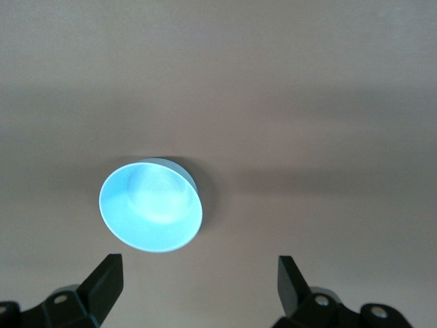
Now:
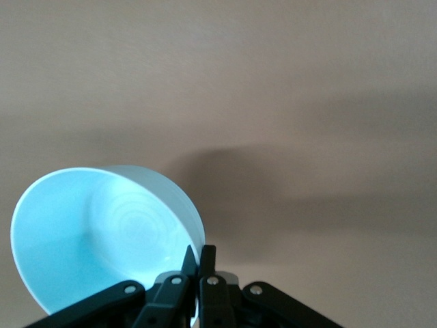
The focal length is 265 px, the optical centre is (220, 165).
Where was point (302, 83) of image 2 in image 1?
[251, 114]
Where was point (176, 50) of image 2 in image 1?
[163, 78]
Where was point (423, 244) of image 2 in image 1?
[317, 223]
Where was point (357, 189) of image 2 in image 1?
[280, 186]
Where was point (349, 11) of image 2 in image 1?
[284, 73]
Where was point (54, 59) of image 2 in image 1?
[58, 68]
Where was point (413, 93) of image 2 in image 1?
[317, 129]
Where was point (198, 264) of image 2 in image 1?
on the gripper
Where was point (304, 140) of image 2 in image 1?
[249, 151]
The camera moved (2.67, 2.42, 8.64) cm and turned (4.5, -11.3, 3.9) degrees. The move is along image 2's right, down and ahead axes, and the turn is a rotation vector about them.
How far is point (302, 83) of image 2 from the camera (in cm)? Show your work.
Match in image 1: (251, 114)
Lens distortion: small
Corrected for the turn = (251, 114) rotated by (-4.5, 11.3, -3.9) degrees = (302, 130)
Parallax in y = 130 − 83 = 47 px
Pixels from centre = 130 − 165 = -35 px
Depth = (focal length × move down − pixels from centre × move ahead) ÷ parallax = (265 × 2.42 − (-35) × 8.64) ÷ 47 = (641.3 − (-302.4)) ÷ 47 = 943.7 ÷ 47 = 20.1 cm
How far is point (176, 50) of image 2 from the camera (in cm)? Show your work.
Match in image 1: (163, 78)
Lens distortion: small
Corrected for the turn = (163, 78) rotated by (-4.5, 11.3, -3.9) degrees = (212, 104)
Parallax in y = 104 − 50 = 54 px
Pixels from centre = 104 − 165 = -61 px
Depth = (focal length × move down − pixels from centre × move ahead) ÷ parallax = (265 × 2.42 − (-61) × 8.64) ÷ 54 = (641.3 − (-527.04)) ÷ 54 = 1168.34 ÷ 54 = 21.6 cm
